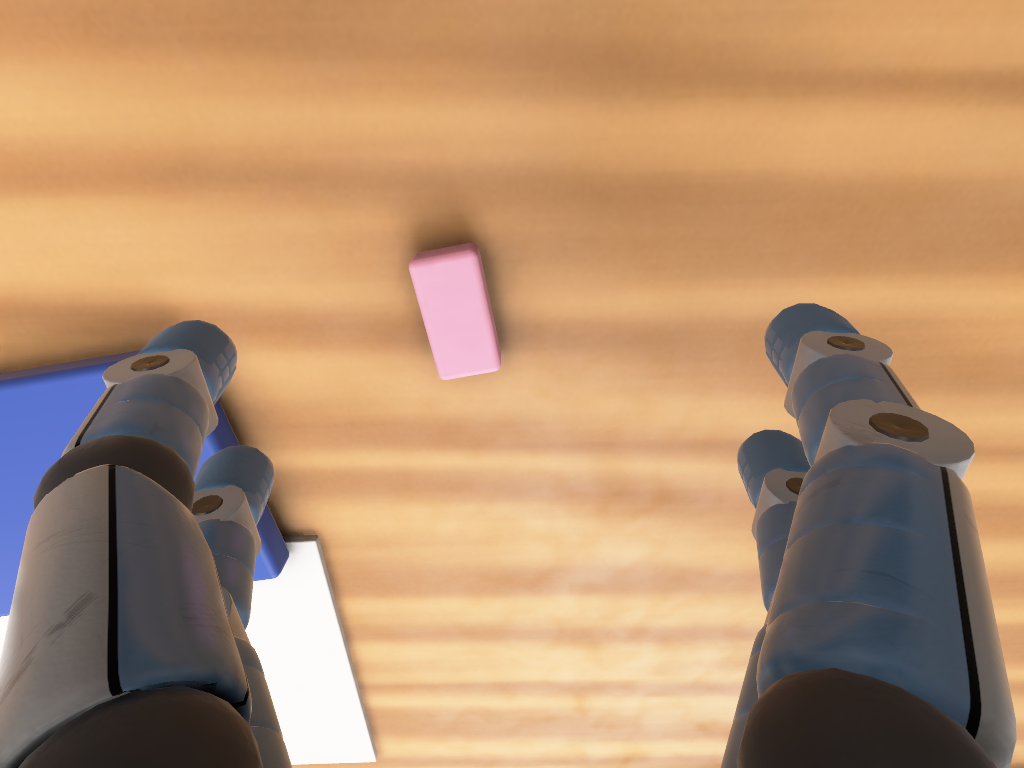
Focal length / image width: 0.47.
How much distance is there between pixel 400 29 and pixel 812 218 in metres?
0.162

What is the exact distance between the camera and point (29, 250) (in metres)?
0.193

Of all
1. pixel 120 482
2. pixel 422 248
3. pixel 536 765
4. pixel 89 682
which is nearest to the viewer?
pixel 89 682

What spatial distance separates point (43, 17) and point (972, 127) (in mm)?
313

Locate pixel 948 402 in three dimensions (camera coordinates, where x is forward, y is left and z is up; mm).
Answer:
(231, -200, -8)

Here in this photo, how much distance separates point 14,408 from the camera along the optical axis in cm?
20.3

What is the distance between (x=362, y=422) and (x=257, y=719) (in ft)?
0.523

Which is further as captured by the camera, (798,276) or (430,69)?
(798,276)

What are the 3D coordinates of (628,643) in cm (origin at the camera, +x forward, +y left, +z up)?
(30.7, -7.1, -15.8)

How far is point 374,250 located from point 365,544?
0.510 ft

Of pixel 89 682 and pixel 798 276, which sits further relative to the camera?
pixel 798 276

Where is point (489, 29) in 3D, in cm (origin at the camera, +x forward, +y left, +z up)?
(16.3, 0.7, 11.5)

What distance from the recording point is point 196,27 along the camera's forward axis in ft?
0.529

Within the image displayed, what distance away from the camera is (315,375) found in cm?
21.9

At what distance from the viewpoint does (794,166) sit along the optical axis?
0.184m

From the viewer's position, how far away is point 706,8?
0.161 meters

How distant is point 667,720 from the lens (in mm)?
346

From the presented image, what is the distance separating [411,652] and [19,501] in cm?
21.0

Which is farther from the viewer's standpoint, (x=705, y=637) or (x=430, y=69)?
(x=705, y=637)

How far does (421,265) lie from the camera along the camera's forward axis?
18.2cm

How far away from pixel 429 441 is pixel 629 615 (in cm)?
16.4

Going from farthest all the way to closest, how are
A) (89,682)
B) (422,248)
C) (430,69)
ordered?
(422,248) > (430,69) > (89,682)

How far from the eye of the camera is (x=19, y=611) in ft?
0.166
